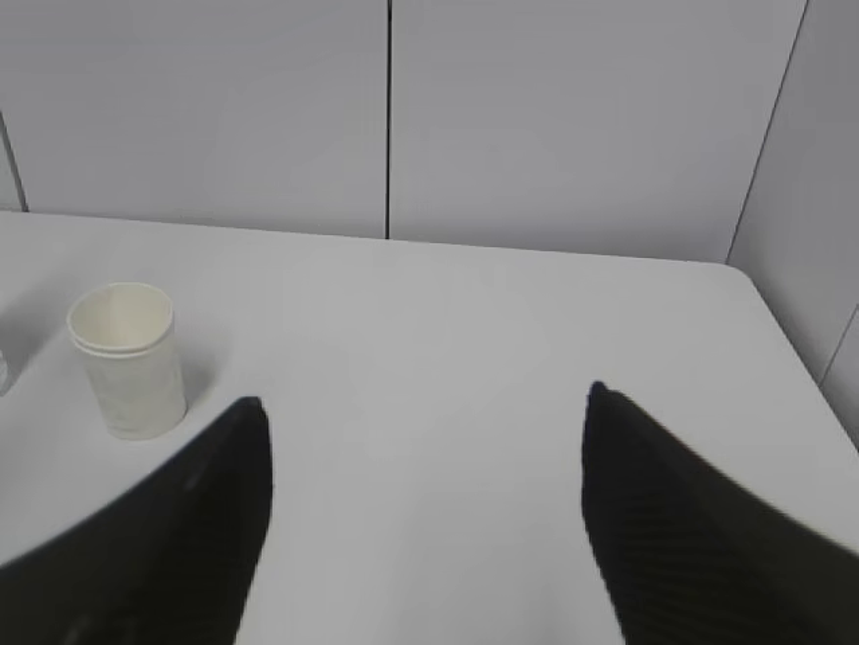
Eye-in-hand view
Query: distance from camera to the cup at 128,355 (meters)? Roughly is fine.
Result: Around 0.41 meters.
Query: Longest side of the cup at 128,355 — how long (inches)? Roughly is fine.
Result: 4 inches.
